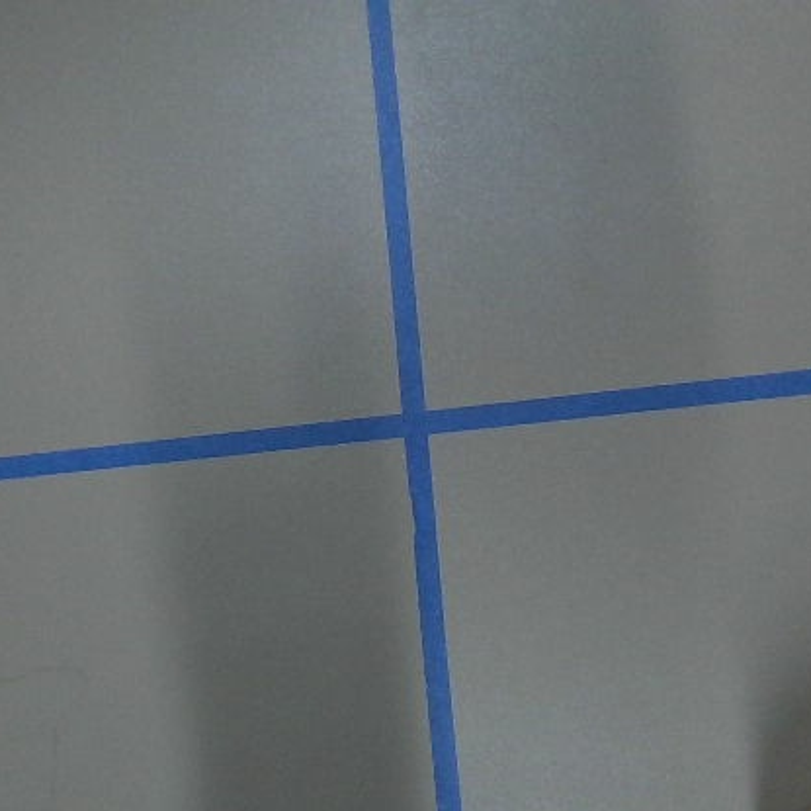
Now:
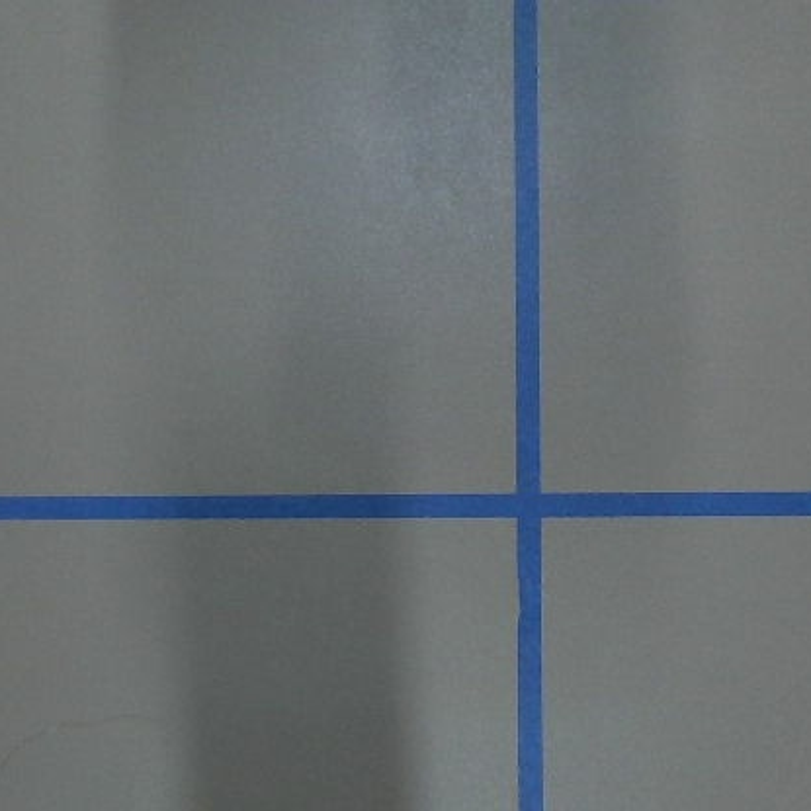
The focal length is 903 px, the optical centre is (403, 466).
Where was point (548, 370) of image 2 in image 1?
[423, 290]
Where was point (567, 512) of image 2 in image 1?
[454, 427]
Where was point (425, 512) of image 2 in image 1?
[315, 442]
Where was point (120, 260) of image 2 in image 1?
[4, 227]
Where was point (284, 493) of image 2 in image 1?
[178, 436]
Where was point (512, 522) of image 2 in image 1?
[401, 442]
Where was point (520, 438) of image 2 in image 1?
[402, 360]
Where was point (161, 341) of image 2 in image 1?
[49, 300]
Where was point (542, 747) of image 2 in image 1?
[448, 661]
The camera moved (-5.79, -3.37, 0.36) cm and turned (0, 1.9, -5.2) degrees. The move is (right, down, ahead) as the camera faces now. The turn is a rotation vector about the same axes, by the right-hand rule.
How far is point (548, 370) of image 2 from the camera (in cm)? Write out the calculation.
In image 1: (423, 290)
Lens distortion: small
Corrected for the turn = (423, 290) rotated by (0, -1.9, 5.2) degrees = (409, 291)
Shift in x = 409 − 548 = -139 px
Pixels from centre = 409 − 403 = 6 px
Depth = (focal length × move right − pixels from centre × move ahead) / shift = (903 × (-5.79) − 6 × 0.36) / (-139) = (-5228.37 − 2.16) / (-139) = -5230.53 / (-139) = 37.6 cm
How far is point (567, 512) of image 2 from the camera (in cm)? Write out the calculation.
In image 1: (454, 427)
Lens distortion: small
Corrected for the turn = (454, 427) rotated by (0, -1.9, 5.2) degrees = (427, 430)
Shift in x = 427 − 567 = -140 px
Pixels from centre = 427 − 403 = 24 px
Depth = (focal length × move right − pixels from centre × move ahead) / shift = (903 × (-5.79) − 24 × 0.36) / (-140) = (-5228.37 − 8.64) / (-140) = -5237.01 / (-140) = 37.4 cm
